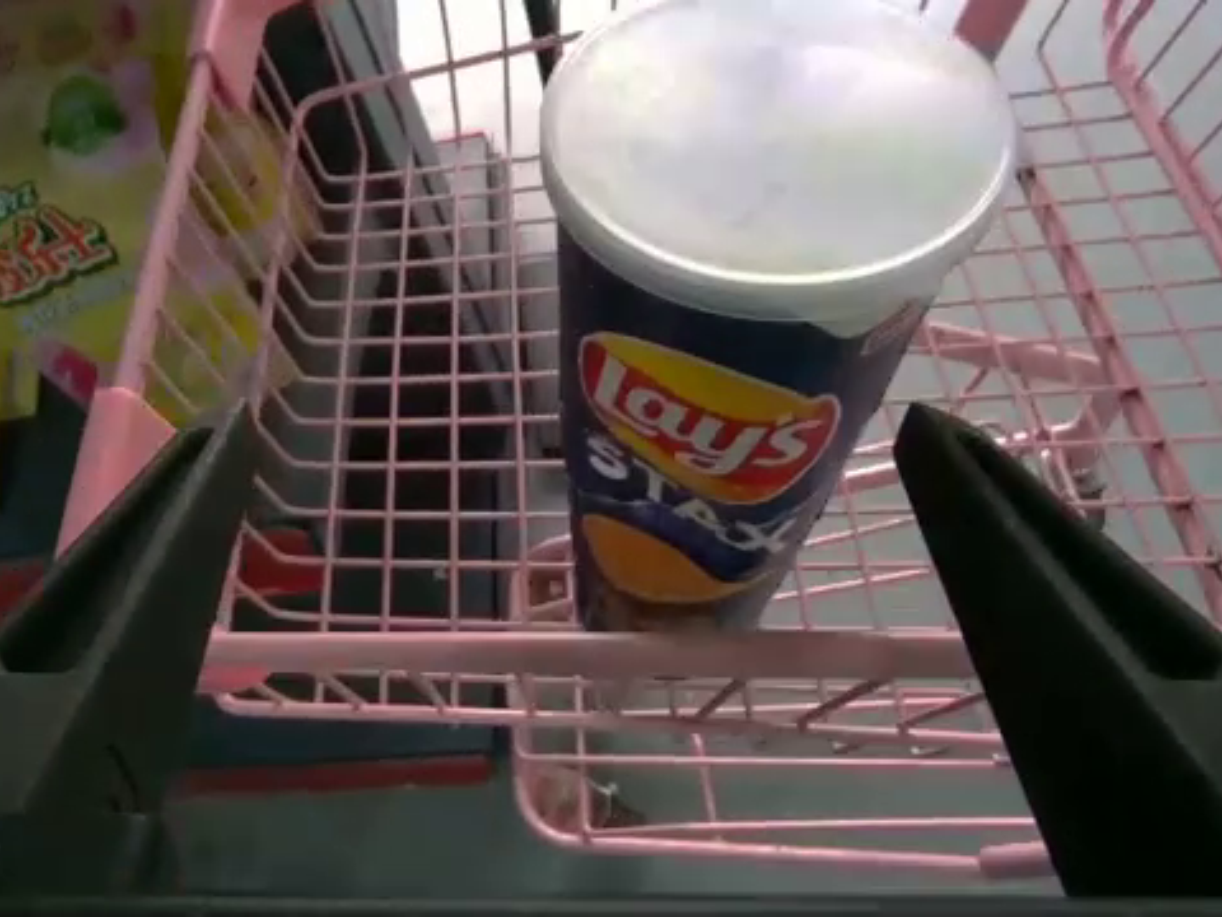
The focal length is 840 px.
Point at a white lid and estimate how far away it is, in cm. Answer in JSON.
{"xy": [780, 131], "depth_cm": 12.1}
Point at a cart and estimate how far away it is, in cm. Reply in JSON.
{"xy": [785, 788], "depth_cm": 80.7}
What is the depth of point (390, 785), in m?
0.793
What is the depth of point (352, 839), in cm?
82.1
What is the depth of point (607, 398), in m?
0.151
